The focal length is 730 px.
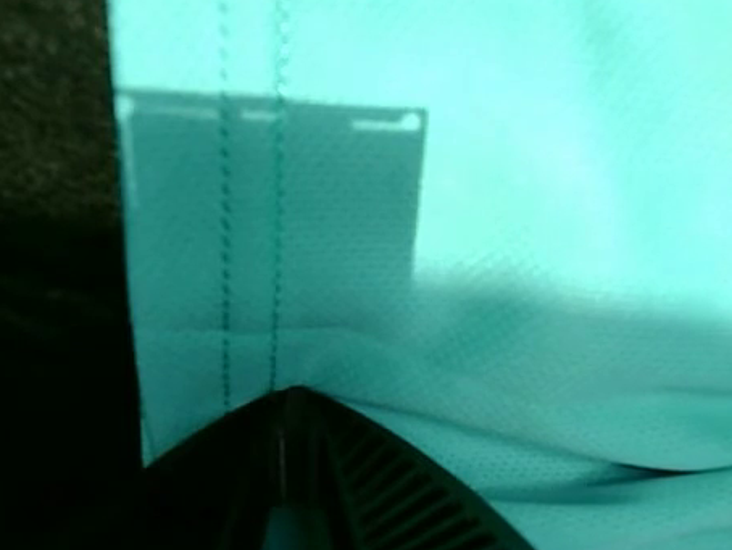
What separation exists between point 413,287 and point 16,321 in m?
0.064

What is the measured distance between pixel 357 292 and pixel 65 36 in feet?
0.187

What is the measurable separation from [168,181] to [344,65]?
0.102 ft

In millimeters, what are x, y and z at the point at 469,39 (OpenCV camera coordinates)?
(16, -35, 111)

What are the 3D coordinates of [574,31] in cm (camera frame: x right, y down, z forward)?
(3.2, -3.7, 11.3)

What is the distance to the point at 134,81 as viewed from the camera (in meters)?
0.103

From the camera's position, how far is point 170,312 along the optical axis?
4.63 inches

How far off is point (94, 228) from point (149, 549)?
49mm

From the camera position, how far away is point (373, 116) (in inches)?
4.39

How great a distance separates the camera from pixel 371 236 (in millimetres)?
118

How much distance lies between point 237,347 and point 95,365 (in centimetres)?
2.3

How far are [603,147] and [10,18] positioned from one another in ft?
0.295

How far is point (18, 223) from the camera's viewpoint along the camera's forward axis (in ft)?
0.359

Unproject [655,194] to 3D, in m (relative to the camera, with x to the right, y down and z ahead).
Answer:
(0.049, -0.014, 0.124)

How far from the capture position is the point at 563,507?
14.5 centimetres

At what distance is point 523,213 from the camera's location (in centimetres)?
12.1

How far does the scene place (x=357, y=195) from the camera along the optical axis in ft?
0.378

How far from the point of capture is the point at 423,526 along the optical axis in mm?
92
